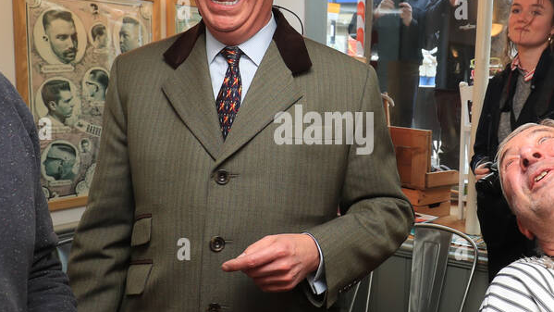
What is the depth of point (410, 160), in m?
3.758
